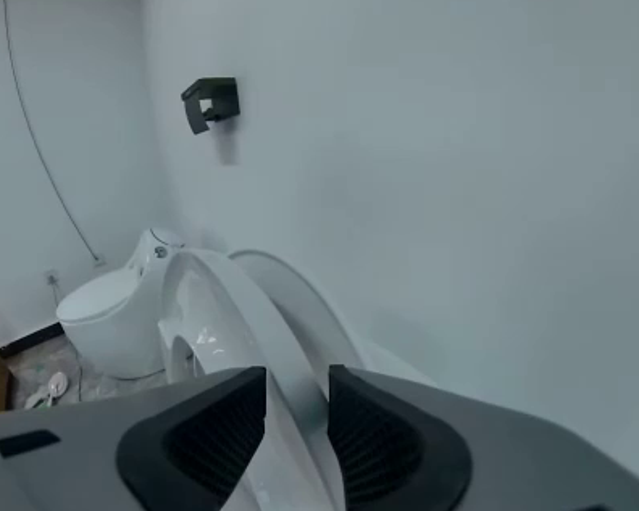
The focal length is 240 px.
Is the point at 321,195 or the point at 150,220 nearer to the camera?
the point at 321,195

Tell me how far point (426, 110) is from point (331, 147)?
18.1 centimetres

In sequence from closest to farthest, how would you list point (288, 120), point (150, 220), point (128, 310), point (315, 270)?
point (288, 120) → point (315, 270) → point (128, 310) → point (150, 220)

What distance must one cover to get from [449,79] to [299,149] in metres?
0.306

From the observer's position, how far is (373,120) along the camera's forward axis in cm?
34.1

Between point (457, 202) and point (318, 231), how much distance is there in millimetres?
287

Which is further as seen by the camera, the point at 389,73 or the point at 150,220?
the point at 150,220

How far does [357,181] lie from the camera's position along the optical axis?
0.407m

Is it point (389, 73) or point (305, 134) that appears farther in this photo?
point (305, 134)

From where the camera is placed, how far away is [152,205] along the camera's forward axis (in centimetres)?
133.9

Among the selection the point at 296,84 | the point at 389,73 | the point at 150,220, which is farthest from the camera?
the point at 150,220

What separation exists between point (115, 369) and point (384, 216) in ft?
4.021

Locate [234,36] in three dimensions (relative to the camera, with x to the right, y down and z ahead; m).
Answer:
(-0.203, -0.558, 0.463)

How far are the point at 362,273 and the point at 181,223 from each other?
1229 millimetres

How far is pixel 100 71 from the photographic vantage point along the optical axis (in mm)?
864

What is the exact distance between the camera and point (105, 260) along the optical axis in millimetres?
1221

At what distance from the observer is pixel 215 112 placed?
0.551 m

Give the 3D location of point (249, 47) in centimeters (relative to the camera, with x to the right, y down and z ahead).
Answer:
(-15.5, -49.0, 44.7)

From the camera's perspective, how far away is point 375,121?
34.0cm

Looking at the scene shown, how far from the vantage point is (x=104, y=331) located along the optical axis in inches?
27.92

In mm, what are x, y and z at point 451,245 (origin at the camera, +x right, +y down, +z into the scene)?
(188, -13, 330)

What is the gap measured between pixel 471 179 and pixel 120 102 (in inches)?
68.74

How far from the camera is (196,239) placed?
1.185m
